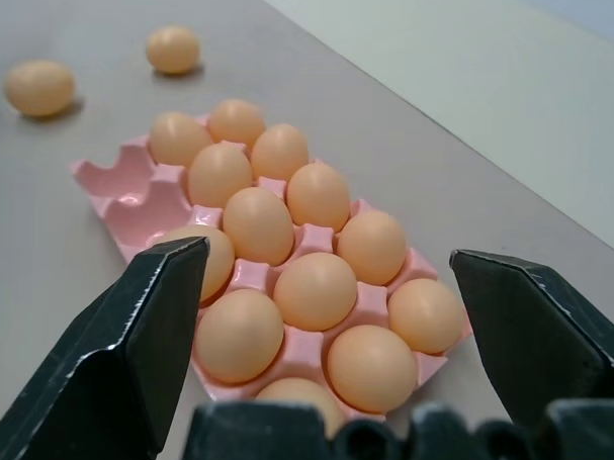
Prompt: is the surface at (250, 377) more distant from the lens than the surface at (150, 156)
Return a boolean.
Response: false

Prompt: Which one's further back, the surface at (590, 330) or the surface at (382, 238)?
Response: the surface at (382, 238)

Prompt: So is the surface at (173, 37) further from the camera than 19 inches, would you say? Return a boolean.
Response: false

Prompt: What's the depth to the surface at (214, 293)?
Response: 8.0 inches

Prompt: From this vantage point, how far off is the surface at (209, 315)?
Response: 7.2 inches

Prompt: Compute the norm of the vector from the surface at (173, 37) to the surface at (150, 156).
Response: 5.8 inches

